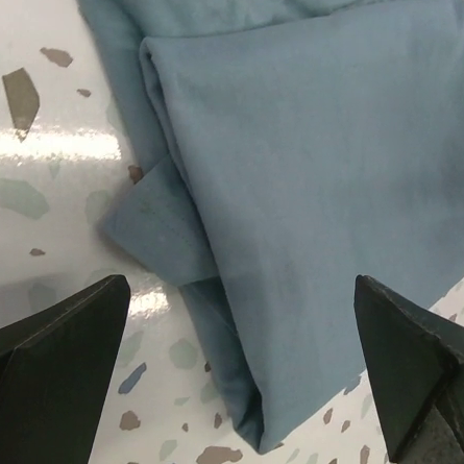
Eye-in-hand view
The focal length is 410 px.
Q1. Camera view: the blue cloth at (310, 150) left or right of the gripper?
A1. Right, judging by the image.

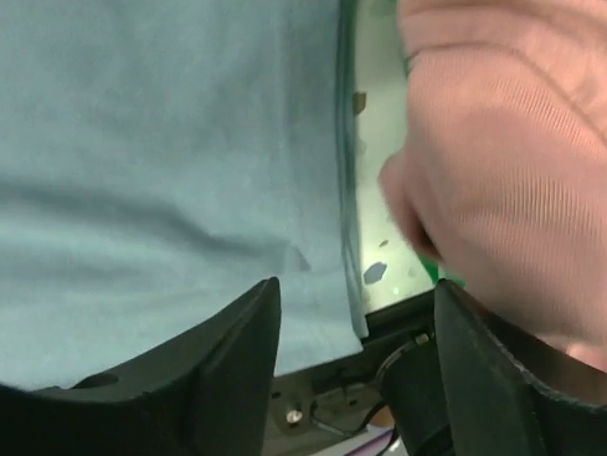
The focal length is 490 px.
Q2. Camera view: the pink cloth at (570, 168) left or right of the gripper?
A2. Right, judging by the image.

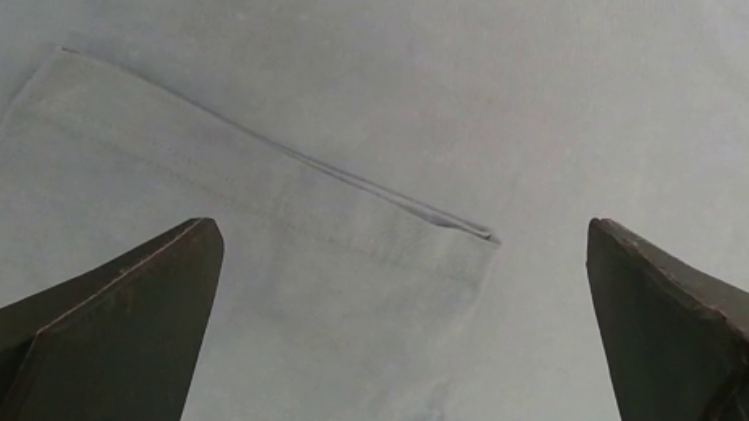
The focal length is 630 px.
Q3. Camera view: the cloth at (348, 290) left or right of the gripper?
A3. Left, judging by the image.

